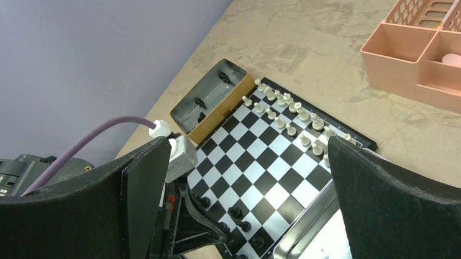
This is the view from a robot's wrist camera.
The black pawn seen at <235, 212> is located 319 mm from the end effector's fingertips.
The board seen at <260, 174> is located 321 mm from the end effector's fingertips.
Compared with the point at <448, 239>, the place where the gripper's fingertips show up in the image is higher.
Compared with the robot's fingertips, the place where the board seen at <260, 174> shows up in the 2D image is lower.
